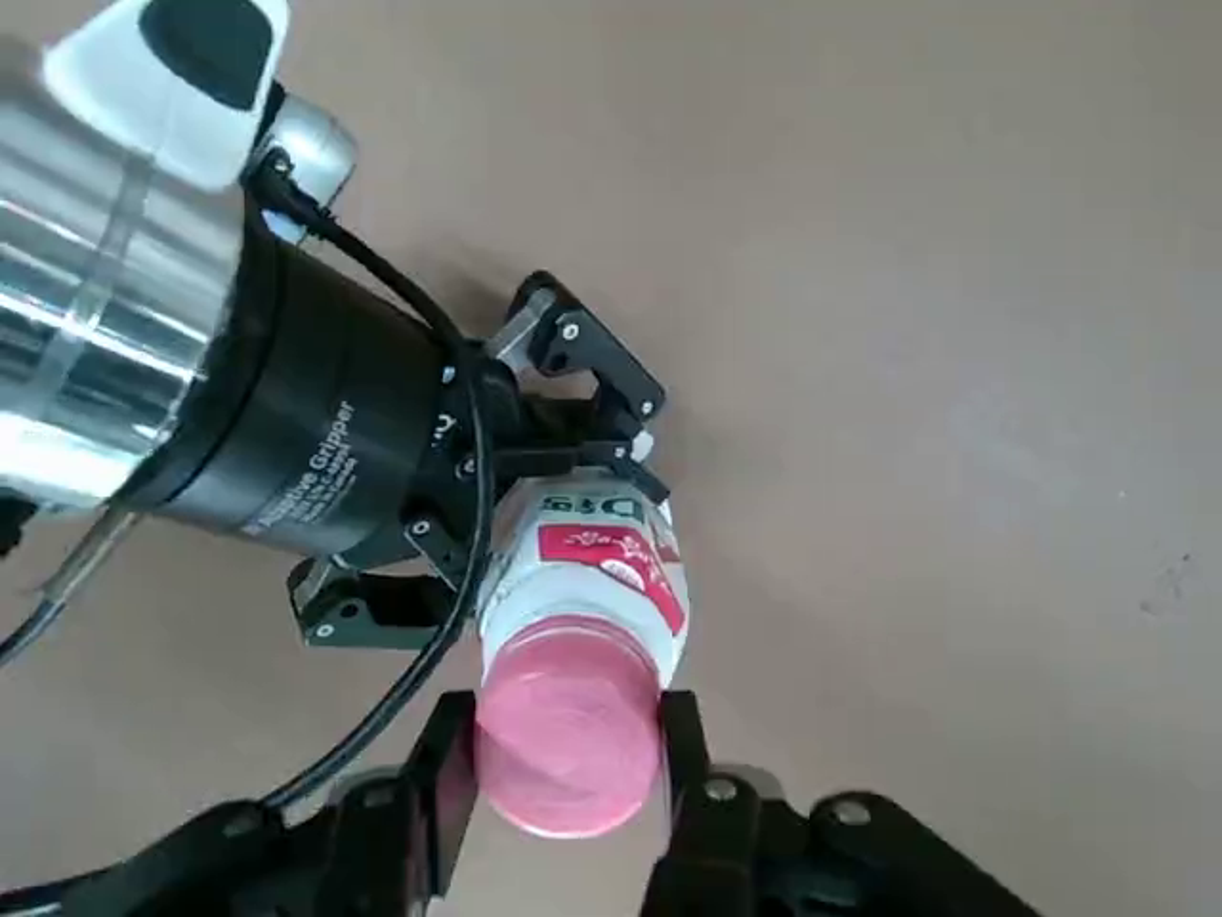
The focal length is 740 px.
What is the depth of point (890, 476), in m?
0.342
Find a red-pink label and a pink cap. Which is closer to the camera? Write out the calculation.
Red-pink label: pixel (621, 553), depth ≈ 19.2 cm
Pink cap: pixel (566, 736), depth ≈ 14.6 cm
Comparison: 14.6 < 19.2
Closer: pink cap
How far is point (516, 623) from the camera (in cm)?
16.9
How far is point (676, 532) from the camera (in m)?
0.347
